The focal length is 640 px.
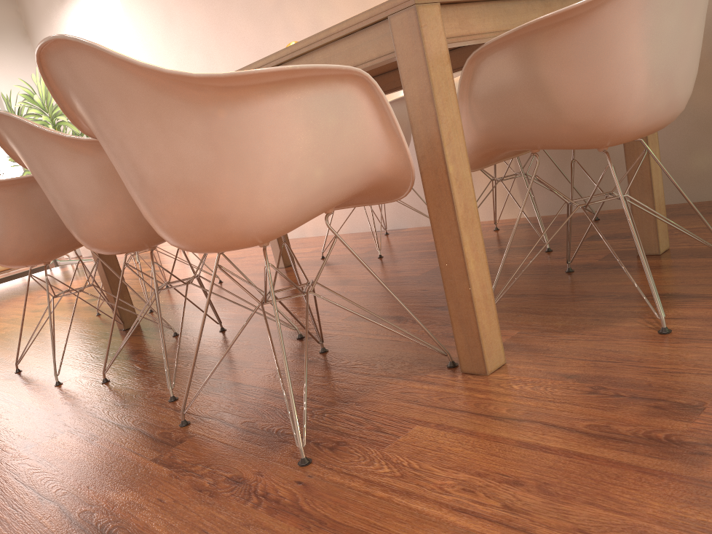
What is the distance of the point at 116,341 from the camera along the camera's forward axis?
8.93ft

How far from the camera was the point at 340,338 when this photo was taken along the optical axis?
78.2 inches

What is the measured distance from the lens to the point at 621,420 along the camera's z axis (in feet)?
3.64

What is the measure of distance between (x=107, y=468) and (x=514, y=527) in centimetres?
96

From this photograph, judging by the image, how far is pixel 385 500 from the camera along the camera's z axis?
1.03 m

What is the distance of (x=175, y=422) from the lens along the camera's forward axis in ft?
5.27

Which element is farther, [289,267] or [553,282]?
[289,267]

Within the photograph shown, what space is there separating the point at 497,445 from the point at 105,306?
311 cm

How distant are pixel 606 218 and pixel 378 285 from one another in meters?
1.03

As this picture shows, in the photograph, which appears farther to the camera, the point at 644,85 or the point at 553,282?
the point at 553,282

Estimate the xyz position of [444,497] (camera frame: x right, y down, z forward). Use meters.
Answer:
(0.14, 0.37, 1.00)

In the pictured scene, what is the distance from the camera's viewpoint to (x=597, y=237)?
97.6 inches

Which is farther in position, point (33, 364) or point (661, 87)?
point (33, 364)

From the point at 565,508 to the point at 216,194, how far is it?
798mm

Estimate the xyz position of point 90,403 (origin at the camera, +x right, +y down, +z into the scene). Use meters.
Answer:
(-0.82, 0.42, 1.93)

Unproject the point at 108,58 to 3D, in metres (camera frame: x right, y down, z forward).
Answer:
(-0.42, -0.35, 1.12)

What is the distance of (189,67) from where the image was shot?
495 centimetres

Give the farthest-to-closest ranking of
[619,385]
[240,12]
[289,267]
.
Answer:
[240,12], [289,267], [619,385]

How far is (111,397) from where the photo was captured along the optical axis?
195cm

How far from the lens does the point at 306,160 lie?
1245 mm

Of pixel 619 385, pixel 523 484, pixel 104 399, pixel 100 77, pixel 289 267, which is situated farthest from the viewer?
pixel 289 267

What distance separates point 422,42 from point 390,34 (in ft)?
0.32

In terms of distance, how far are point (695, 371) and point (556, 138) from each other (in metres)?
0.62
